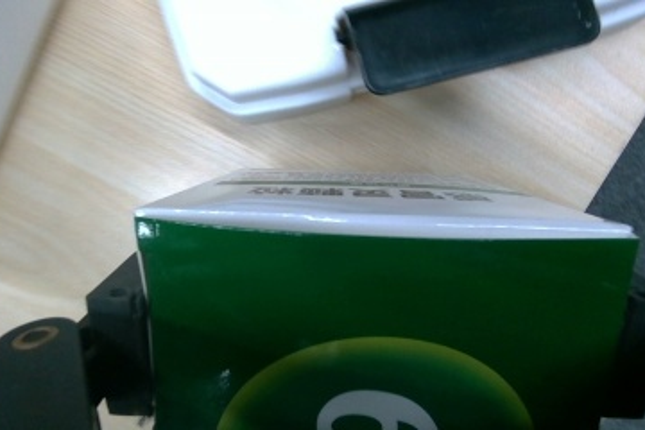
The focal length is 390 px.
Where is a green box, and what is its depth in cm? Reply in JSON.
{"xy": [373, 300], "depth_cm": 5.4}
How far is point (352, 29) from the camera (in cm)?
11.2
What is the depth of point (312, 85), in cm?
12.9
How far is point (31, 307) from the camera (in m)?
0.17
